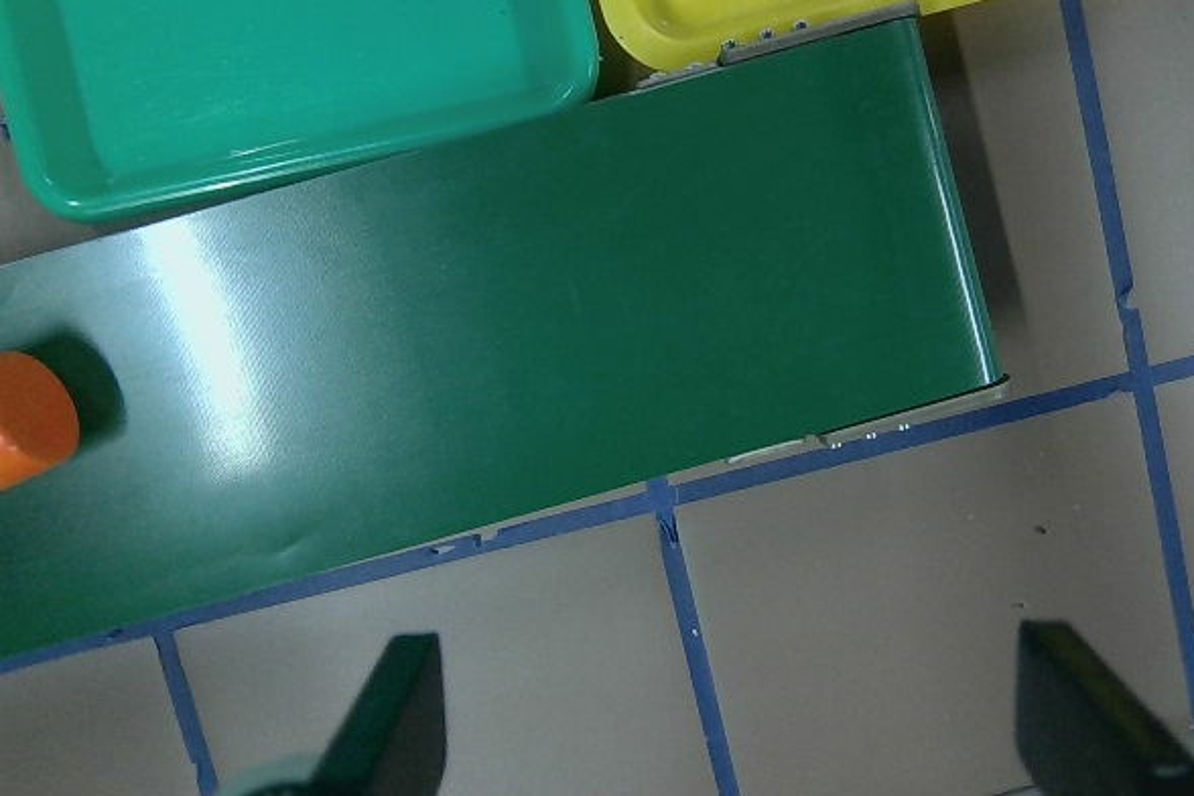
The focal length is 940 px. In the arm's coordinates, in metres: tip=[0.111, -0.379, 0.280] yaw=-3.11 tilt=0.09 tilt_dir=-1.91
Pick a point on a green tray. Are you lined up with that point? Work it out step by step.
Green tray: pixel (246, 3)
Going straight down, the gripper lands at: (669, 440)
Gap right in the picture ≈ -0.182 m
Gap up in the picture ≈ 0.191 m
Picture right, in the arm's axes = (cos(yaw), sin(yaw)) = (cos(-3.11), sin(-3.11)) = (-1.000, -0.032)
Picture up, in the arm's axes = (-sin(yaw), cos(yaw)) = (0.032, -1.000)
Move = gap right × picture right + gap up × picture up = -0.182 × (-1.000, -0.032) + 0.191 × (0.032, -1.000) = (0.188, -0.185) m
Goal = tip + move = (0.111, -0.379) + (0.188, -0.185) = (0.299, -0.564) m
Length of the move = √(0.188² + (-0.185)²) = 0.264 m
Lined up (within 0.02 m)? 0.264 ≥ 0.02, so no
